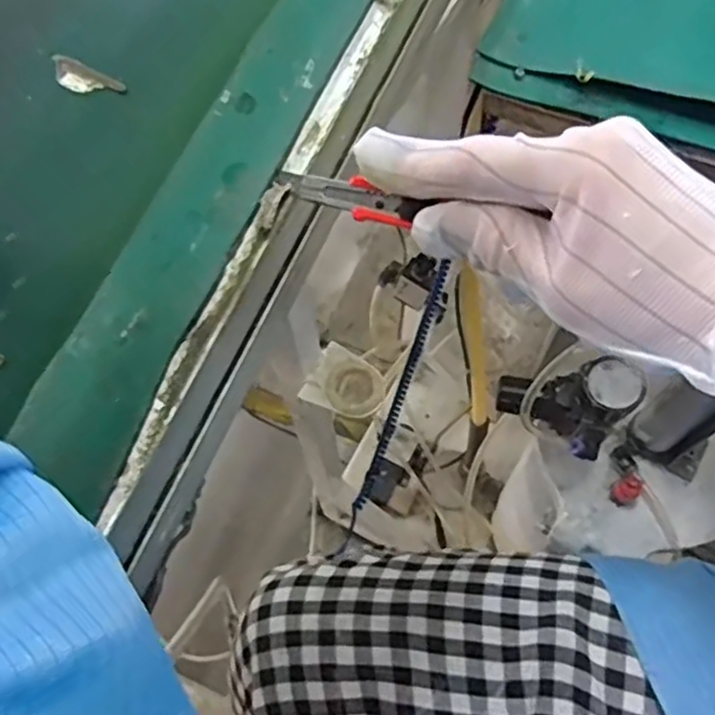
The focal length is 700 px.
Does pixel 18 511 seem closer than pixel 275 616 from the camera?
Yes

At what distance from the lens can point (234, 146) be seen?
0.955ft

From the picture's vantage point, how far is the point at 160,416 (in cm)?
24.8

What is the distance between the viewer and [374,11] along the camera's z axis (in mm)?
318

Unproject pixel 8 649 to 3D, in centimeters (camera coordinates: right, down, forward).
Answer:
(-8.9, 7.5, 17.8)

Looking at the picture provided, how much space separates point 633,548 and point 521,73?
0.36m

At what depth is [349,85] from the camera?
302 mm

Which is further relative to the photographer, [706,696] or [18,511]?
[706,696]

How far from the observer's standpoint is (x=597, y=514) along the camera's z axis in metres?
0.55

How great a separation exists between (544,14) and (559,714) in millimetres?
374

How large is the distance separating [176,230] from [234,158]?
0.04 meters

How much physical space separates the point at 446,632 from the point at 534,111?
0.945 feet

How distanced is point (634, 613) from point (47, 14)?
1.445 feet

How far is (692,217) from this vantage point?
20.7 centimetres

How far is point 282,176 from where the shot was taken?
28.4 cm

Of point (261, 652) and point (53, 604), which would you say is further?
point (261, 652)

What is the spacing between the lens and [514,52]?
0.36 m

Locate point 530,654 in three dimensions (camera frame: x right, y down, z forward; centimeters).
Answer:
(9.5, 16.3, 38.1)

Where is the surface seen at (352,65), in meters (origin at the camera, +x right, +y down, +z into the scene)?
(-0.002, -0.128, 0.306)

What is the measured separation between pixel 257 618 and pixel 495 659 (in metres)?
0.14

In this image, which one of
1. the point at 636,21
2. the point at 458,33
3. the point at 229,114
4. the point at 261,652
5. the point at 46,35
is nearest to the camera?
the point at 229,114

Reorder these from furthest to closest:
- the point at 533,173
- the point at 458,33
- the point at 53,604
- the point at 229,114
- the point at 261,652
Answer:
the point at 458,33 > the point at 261,652 > the point at 229,114 > the point at 533,173 > the point at 53,604

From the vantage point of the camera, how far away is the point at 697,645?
37.3 centimetres
